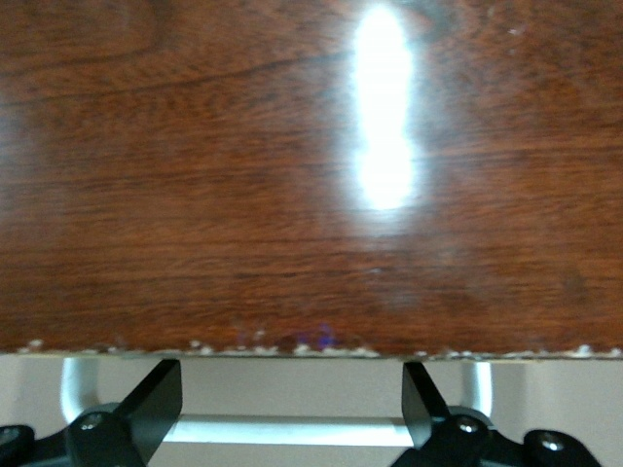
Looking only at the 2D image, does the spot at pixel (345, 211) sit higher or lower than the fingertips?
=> higher
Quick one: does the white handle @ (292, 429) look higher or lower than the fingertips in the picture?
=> lower
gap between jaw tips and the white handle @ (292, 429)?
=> 24mm
